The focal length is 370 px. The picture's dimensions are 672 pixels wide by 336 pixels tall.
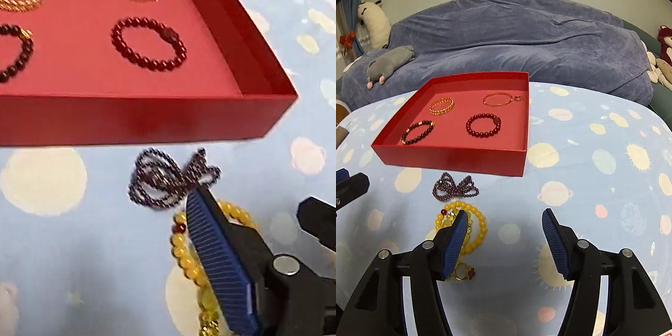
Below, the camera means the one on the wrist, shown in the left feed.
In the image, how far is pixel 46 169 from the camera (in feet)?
0.689

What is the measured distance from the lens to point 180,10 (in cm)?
34.2

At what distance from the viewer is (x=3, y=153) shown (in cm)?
20.4

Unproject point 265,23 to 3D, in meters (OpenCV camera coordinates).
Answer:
(0.116, -0.155, 0.388)

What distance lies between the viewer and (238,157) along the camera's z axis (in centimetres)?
26.9

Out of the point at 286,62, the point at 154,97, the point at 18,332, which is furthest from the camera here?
the point at 286,62

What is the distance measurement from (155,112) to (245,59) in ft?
0.406

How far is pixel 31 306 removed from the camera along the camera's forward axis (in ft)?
0.557

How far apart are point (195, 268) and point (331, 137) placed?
193mm

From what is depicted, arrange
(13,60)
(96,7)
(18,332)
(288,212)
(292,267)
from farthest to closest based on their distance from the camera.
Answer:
(96,7)
(288,212)
(13,60)
(18,332)
(292,267)

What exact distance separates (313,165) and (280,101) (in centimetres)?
8.0

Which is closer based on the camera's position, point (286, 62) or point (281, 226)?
point (281, 226)

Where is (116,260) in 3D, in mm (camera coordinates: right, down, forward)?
(-27, 52, 200)

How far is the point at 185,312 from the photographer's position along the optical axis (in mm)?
200

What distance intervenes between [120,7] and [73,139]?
162 millimetres

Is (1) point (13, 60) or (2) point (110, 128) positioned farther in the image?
(1) point (13, 60)

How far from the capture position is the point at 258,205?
0.837 ft

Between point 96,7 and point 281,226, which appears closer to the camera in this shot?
point 281,226

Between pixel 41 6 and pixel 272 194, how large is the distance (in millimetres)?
241

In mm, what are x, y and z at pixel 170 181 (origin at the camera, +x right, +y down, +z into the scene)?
(2, 8, 235)

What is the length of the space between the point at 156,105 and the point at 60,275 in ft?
0.350

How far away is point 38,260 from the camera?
18.2 cm

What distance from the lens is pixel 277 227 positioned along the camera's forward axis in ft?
0.825
